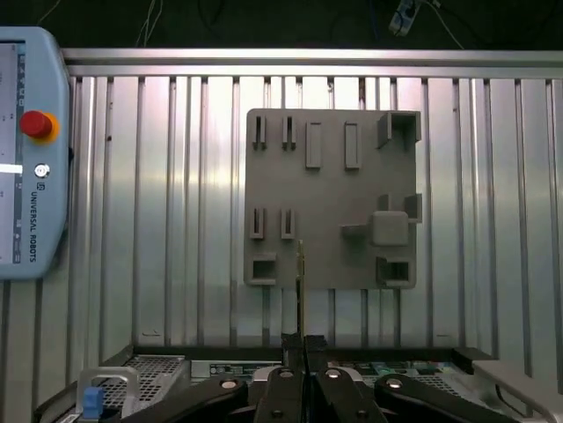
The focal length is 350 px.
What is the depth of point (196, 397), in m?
0.099
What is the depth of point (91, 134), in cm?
43.5
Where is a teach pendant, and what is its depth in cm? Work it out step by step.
Pixel: (27, 150)
Endpoints: (35, 26), (35, 278)
Apparent span = 278 - 26 = 252 px
Physical span ≈ 29.4 cm
Depth = focal length · physical span / apparent span = 350 · 29.4 / 252 = 40.8 cm
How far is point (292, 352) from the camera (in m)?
0.143
